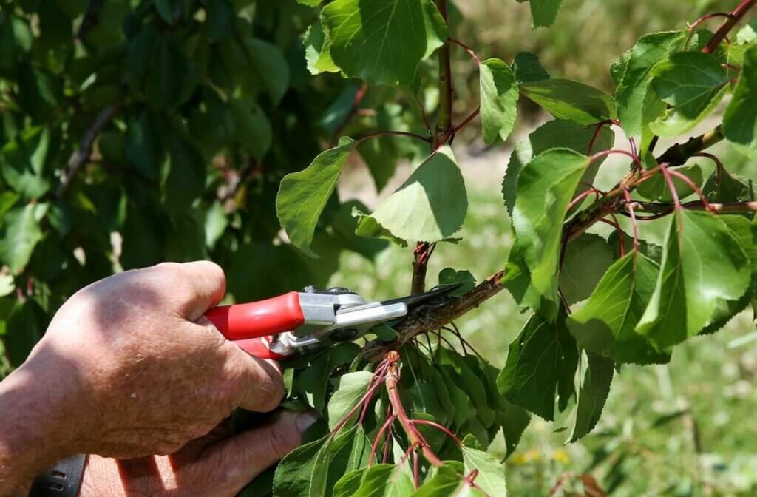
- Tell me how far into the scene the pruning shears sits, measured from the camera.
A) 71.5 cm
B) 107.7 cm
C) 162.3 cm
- A
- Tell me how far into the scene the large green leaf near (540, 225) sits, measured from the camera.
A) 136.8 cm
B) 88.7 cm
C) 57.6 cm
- C
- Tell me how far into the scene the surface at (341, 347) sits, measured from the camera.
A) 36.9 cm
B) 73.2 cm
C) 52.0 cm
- B
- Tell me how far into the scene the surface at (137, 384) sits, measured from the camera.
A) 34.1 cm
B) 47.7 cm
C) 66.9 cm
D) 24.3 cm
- C
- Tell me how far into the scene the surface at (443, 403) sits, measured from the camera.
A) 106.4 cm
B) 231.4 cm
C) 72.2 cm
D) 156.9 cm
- C
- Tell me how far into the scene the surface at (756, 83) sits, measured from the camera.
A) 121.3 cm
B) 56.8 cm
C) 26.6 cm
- B
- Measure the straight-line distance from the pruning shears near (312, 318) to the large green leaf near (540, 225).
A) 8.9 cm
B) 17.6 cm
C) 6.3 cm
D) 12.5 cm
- B
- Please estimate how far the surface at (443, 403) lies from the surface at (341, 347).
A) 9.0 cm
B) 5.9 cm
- B
